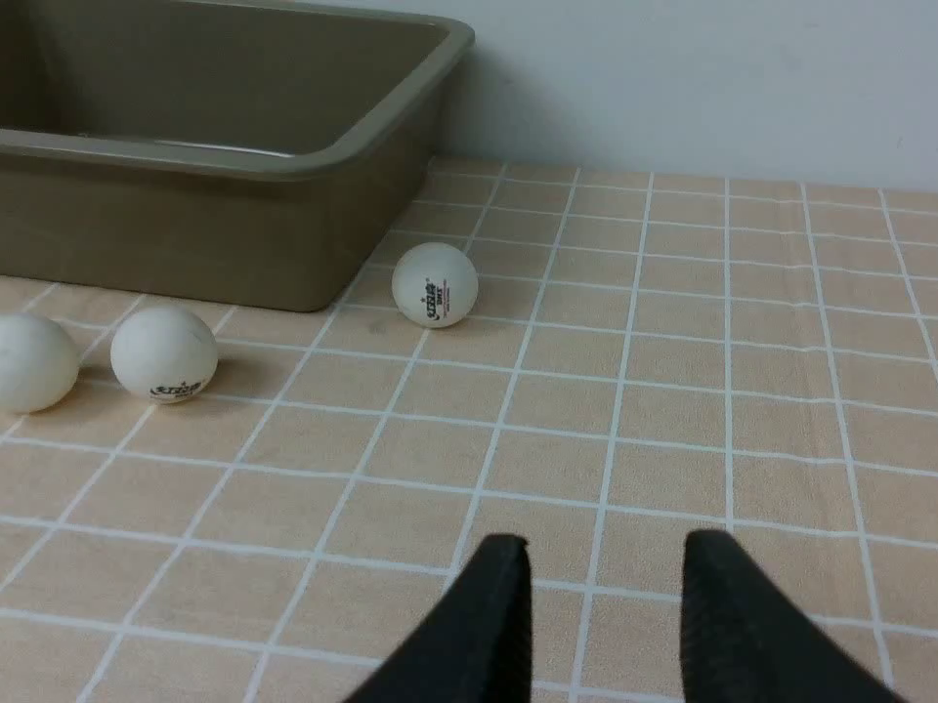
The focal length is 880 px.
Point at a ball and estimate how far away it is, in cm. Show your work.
Pixel: (20, 357)
Opposite edges: (8, 410), (32, 315)
Span in the image = √((32 − 8)² + (410 − 315)²) = 98 px
Real span ≈ 3.9 cm
Distance from the camera = focal length × real span ÷ span in the image = 880 × 3.9 ÷ 98 = 35.0 cm
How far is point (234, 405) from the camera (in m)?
0.375
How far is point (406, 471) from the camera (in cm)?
34.6
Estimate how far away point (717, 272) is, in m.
0.478
